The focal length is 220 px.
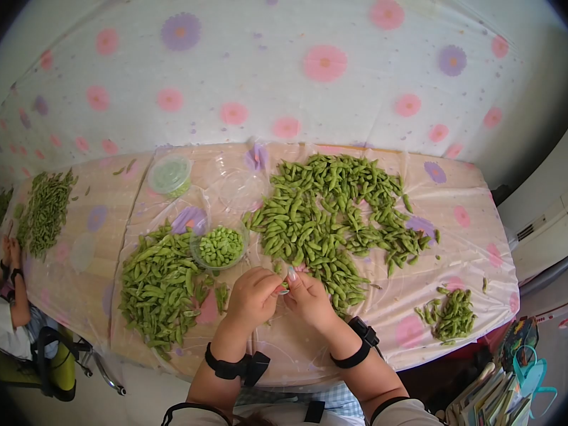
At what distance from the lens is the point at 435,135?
1.752ft

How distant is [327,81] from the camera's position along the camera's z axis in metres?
0.430

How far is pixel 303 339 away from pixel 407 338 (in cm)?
22.9

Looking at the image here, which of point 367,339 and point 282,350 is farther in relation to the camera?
point 282,350

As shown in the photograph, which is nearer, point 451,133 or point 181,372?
point 181,372

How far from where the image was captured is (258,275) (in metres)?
0.304

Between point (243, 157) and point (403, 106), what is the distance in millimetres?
456

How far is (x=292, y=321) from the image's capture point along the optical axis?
0.382 meters

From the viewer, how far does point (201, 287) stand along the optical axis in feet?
1.331

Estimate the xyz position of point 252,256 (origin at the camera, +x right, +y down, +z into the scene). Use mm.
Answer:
(-65, 89, 438)

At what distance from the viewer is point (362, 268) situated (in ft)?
1.423

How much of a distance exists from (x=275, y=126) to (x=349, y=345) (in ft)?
1.742

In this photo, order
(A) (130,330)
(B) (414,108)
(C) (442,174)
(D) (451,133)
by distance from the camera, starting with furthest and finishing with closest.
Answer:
(C) (442,174) → (D) (451,133) → (B) (414,108) → (A) (130,330)

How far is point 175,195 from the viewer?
491mm

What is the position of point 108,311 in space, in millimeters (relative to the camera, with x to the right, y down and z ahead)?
(-430, 240, 360)

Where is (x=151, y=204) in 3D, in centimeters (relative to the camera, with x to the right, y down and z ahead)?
(-34.6, -2.2, 49.3)

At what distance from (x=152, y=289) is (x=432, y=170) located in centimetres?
83.8

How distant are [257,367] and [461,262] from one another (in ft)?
1.809

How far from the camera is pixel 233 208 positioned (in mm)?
495

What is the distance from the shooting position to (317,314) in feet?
0.940

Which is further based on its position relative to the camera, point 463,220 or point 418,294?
point 463,220

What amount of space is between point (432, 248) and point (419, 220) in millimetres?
83

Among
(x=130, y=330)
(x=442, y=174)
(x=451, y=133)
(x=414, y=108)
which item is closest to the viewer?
(x=130, y=330)
